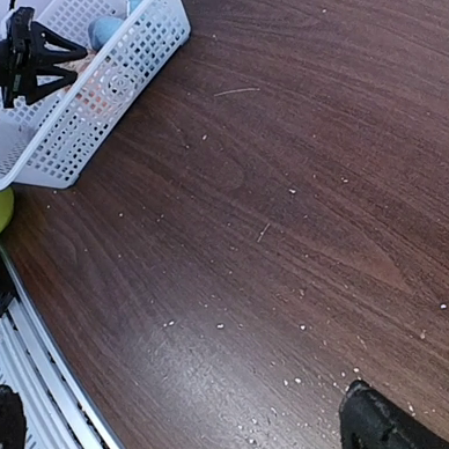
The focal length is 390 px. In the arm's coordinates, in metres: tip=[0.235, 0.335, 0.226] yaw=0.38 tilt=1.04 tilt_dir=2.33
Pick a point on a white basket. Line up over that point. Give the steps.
White basket: at (41, 145)
Spot straight below the gripper: (337, 393)
Gap right in the picture ≈ -0.247 m
Gap up in the picture ≈ 0.266 m
Picture right, in the arm's axes = (cos(yaw), sin(yaw)) = (cos(0.38), sin(0.38)) = (0.929, 0.371)
Picture up, in the arm's axes = (-sin(yaw), cos(yaw)) = (-0.371, 0.929)
Move = gap right × picture right + gap up × picture up = -0.247 × (0.929, 0.371) + 0.266 × (-0.371, 0.929) = (-0.328, 0.155) m
Goal = tip + move = (0.235, 0.335) + (-0.328, 0.155) = (-0.093, 0.490) m
Length of the move = √((-0.328)² + 0.155²) = 0.363 m
Lined up before the move (within 0.02 m)? 0.363 ≥ 0.02, so no
